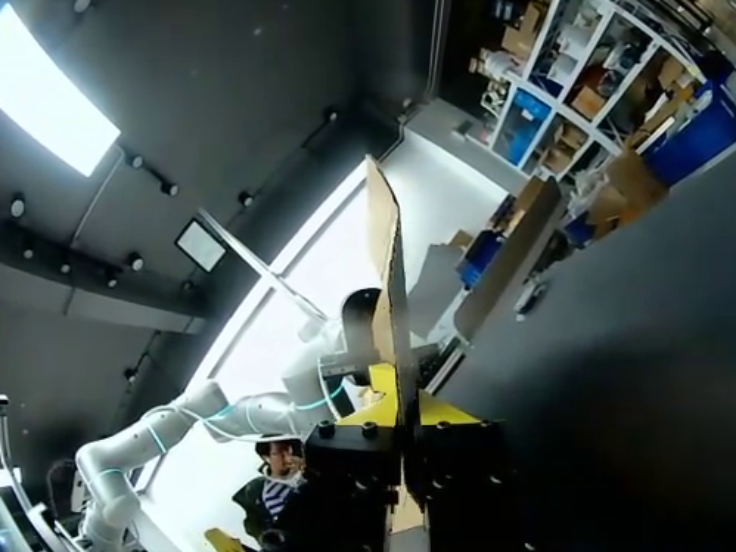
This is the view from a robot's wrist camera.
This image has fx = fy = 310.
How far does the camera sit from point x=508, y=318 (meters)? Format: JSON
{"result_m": 0.62}
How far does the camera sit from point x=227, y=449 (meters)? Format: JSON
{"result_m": 3.00}
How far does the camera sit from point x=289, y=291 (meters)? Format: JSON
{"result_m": 1.51}
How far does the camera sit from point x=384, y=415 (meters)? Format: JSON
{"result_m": 0.10}
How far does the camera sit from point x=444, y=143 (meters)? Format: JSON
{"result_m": 3.49}
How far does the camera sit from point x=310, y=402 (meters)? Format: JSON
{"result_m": 0.48}
